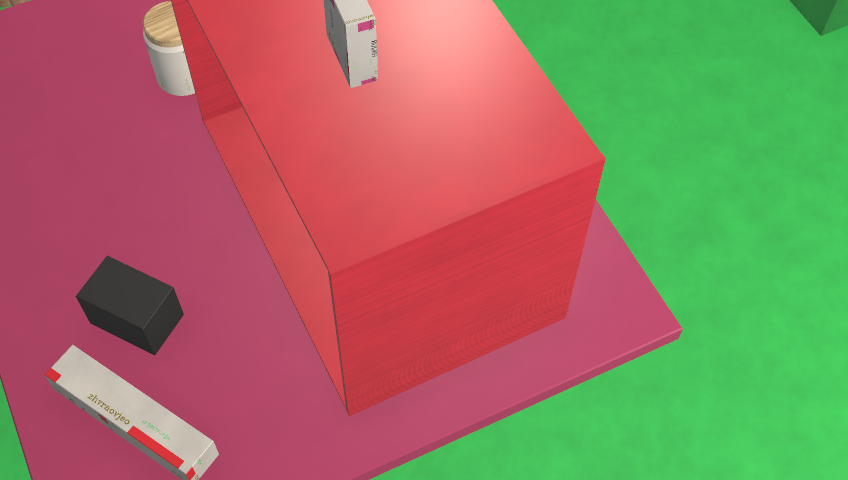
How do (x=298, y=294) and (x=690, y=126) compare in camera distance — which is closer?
(x=298, y=294)

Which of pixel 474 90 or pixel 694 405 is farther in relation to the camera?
pixel 694 405

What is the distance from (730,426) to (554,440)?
0.305m

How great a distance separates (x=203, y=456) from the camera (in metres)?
1.184

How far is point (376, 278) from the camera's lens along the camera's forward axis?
3.334 feet

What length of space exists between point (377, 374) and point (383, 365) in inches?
0.68

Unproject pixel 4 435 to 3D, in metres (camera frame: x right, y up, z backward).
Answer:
(-0.712, -0.332, -1.887)

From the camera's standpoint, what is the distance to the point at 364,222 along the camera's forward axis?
99.9cm

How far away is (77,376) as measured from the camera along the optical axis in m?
1.223

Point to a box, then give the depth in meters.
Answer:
(353, 39), 1.022 meters

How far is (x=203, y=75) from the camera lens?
1382 mm

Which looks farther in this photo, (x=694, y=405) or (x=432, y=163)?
(x=694, y=405)

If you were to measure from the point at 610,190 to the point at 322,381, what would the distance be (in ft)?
3.425

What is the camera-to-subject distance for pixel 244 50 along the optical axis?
3.621ft

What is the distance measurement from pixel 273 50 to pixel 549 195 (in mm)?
310

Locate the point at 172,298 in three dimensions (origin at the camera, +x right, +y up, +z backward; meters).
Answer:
(-0.286, -0.066, -1.262)

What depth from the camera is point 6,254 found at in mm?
1352

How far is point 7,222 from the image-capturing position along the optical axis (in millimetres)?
1376
